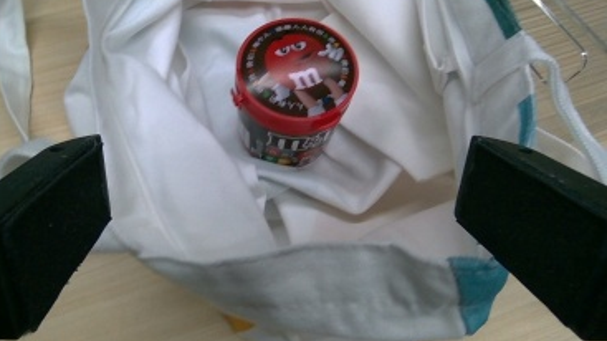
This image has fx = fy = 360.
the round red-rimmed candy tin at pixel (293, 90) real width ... 2 in.
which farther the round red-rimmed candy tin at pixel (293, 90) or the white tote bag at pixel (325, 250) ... The round red-rimmed candy tin.
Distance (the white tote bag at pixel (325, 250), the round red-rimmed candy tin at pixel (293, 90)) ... 3 in.
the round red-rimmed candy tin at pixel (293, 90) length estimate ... 3 in.
